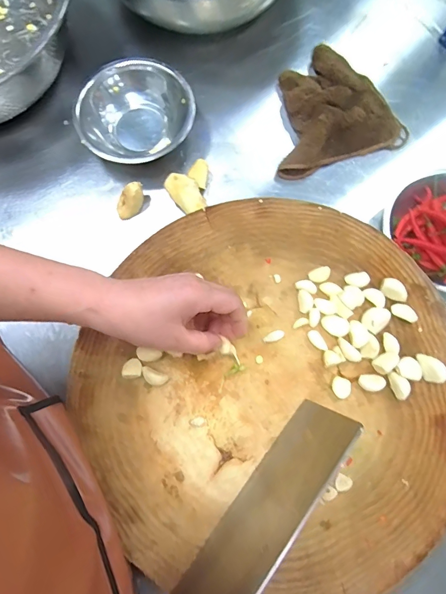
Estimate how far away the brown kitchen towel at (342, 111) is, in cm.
54.8
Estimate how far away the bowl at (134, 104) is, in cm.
52.7
